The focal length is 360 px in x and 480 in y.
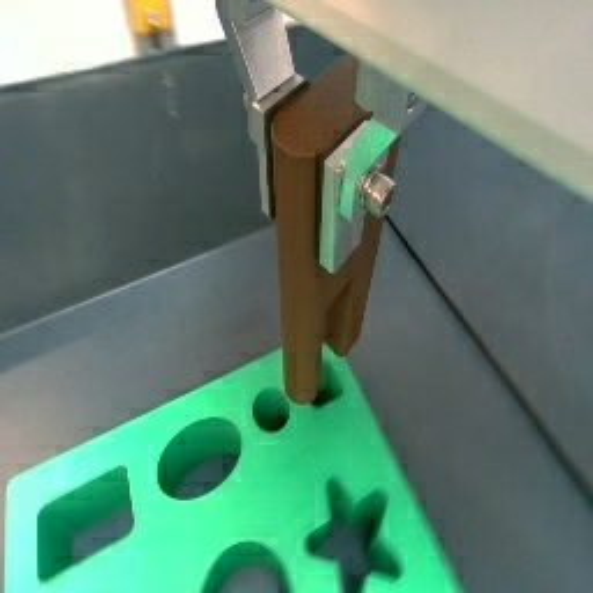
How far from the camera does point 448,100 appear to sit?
71 mm

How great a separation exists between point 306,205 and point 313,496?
6.14 inches

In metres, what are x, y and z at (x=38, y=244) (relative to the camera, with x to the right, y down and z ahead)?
(-0.222, -0.034, 0.316)

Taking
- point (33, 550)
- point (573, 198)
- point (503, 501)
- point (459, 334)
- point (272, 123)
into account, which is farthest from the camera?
point (459, 334)

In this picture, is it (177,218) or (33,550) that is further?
(177,218)

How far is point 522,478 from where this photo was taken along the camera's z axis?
0.29m

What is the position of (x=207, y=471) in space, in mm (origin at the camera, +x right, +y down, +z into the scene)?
(-63, 100, 273)

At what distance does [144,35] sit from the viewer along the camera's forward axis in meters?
0.34

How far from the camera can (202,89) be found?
0.33 metres

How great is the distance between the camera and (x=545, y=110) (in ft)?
0.20

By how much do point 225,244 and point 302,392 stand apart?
22.0cm

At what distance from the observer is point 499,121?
0.217ft

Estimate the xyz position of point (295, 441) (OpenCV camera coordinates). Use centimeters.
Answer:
(0.4, 7.3, 24.3)

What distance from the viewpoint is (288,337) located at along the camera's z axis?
0.18m

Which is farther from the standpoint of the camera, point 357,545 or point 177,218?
point 177,218

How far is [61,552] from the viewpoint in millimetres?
231

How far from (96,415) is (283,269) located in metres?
0.23

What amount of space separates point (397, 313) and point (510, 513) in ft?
0.51

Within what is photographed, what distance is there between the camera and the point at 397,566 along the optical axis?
0.21 meters

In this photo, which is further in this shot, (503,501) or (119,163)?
(119,163)

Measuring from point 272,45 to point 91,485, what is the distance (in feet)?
0.73

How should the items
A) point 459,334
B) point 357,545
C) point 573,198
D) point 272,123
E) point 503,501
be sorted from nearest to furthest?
1. point 272,123
2. point 357,545
3. point 503,501
4. point 573,198
5. point 459,334

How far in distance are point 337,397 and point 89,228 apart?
0.25m
